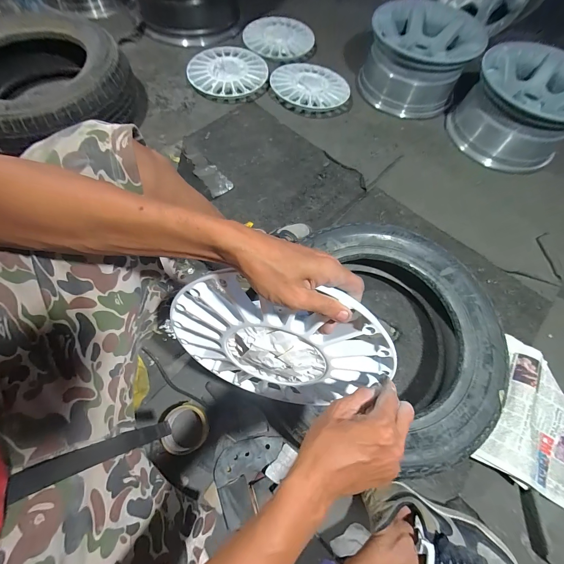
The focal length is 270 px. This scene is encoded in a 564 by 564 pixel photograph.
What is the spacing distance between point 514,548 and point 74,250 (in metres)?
0.91

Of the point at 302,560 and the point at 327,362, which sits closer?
the point at 327,362

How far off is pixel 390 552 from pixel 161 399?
0.51 meters

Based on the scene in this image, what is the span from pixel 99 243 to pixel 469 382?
656 mm

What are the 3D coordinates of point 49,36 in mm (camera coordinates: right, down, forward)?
(-859, -909, 1006)

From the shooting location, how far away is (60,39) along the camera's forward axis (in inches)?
39.06

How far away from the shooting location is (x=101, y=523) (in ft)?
1.01

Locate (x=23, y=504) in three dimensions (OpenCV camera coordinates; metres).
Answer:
(-0.262, 0.225, 0.275)

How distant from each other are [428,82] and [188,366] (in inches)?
49.64

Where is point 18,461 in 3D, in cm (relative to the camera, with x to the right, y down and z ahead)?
(-26.8, 18.3, 27.7)

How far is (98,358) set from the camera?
344 mm

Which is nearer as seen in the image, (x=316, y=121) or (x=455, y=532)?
(x=455, y=532)

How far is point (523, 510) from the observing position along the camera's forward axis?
0.56 m

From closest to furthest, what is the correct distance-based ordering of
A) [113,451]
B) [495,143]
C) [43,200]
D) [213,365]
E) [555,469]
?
[43,200], [113,451], [213,365], [555,469], [495,143]

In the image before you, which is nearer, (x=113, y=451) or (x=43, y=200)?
(x=43, y=200)

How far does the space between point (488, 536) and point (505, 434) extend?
0.19 m

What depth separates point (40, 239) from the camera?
23.8 centimetres

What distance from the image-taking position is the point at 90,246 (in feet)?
0.81

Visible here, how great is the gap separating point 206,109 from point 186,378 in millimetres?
995

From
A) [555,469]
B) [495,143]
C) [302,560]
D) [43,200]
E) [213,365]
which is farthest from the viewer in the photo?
[495,143]

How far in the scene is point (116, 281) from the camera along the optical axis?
0.33 meters

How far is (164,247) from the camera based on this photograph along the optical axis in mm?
247

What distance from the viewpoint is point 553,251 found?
0.83 metres
